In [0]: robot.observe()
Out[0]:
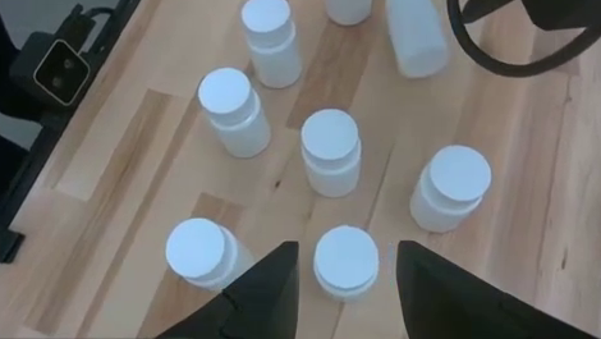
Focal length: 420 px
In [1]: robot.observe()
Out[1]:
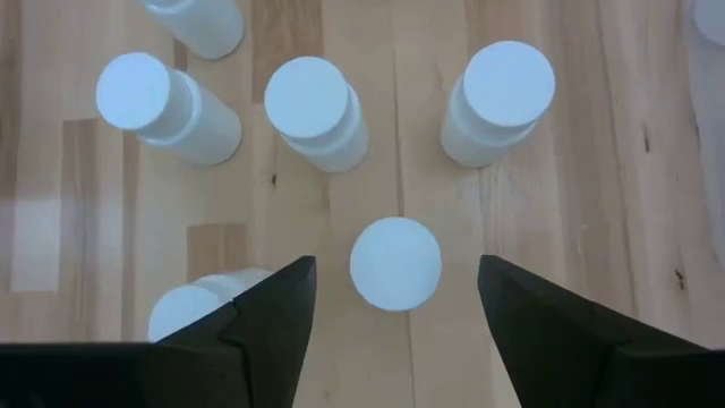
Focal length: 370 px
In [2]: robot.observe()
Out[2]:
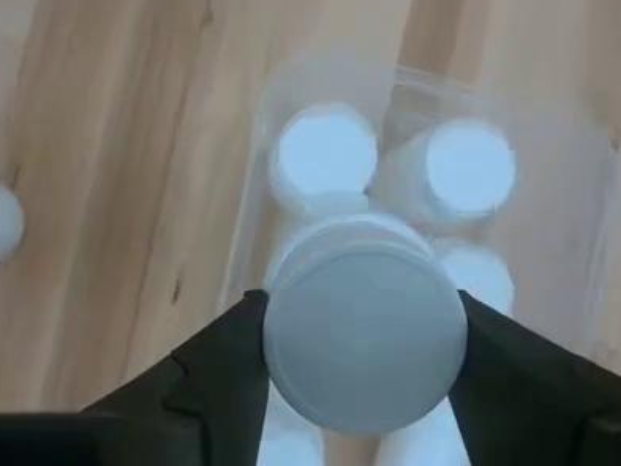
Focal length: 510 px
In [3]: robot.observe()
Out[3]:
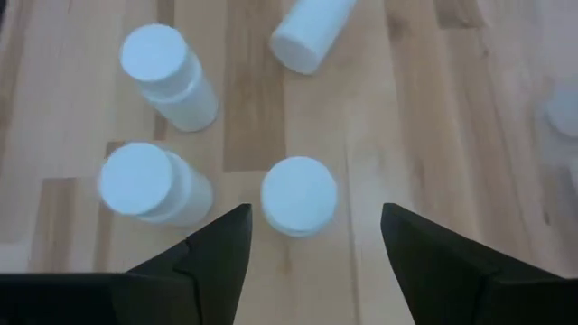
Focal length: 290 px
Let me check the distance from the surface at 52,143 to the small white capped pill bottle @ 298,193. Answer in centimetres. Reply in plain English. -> Measured in 3D, the distance from the surface at 52,143 to the small white capped pill bottle @ 298,193 is 19.9 centimeters.
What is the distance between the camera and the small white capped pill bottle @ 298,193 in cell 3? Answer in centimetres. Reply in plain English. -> Seen from the camera, the small white capped pill bottle @ 298,193 in cell 3 lies at a depth of 13.8 centimeters.
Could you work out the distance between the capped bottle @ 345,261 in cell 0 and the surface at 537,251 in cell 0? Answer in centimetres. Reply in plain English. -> The capped bottle @ 345,261 in cell 0 and the surface at 537,251 in cell 0 are 15.5 centimeters apart.
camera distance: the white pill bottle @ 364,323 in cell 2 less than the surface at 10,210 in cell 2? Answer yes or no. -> Yes
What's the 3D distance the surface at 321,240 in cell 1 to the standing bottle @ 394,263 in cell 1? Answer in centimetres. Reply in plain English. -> The real-world distance between the surface at 321,240 in cell 1 and the standing bottle @ 394,263 in cell 1 is approximately 8.4 centimeters.
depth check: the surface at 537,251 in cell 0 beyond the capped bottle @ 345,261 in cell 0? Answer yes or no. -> Yes
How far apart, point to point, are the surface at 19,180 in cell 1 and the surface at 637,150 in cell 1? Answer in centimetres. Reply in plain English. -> The distance from the surface at 19,180 in cell 1 to the surface at 637,150 in cell 1 is 38.3 centimeters.
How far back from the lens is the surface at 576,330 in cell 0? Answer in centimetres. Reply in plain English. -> The distance from the camera to the surface at 576,330 in cell 0 is 6.0 centimeters.
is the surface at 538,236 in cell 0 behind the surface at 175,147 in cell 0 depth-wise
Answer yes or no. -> No
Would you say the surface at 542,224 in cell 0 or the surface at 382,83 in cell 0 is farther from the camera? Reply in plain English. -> Ranking the surface at 542,224 in cell 0 and the surface at 382,83 in cell 0 by depth, the farther comes out as the surface at 382,83 in cell 0.
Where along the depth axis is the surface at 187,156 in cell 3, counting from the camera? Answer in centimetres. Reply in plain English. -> The estimated depth of the surface at 187,156 in cell 3 from the camera is 21.5 centimeters.
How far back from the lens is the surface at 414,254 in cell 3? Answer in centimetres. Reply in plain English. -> Seen from the camera, the surface at 414,254 in cell 3 lies at a depth of 8.2 centimeters.
